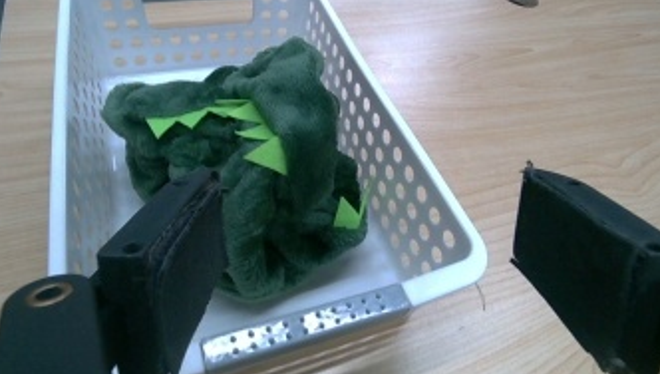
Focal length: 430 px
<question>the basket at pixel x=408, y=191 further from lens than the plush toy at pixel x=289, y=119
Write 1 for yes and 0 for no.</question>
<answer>1</answer>
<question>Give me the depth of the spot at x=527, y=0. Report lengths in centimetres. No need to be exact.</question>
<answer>52 centimetres.</answer>
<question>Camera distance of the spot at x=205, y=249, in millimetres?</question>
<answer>89 millimetres.</answer>
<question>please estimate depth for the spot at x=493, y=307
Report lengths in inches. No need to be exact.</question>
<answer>10 inches.</answer>
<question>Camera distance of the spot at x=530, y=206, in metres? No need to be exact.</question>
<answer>0.10 metres.</answer>
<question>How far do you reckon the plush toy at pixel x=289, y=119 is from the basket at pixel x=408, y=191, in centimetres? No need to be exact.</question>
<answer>8 centimetres.</answer>
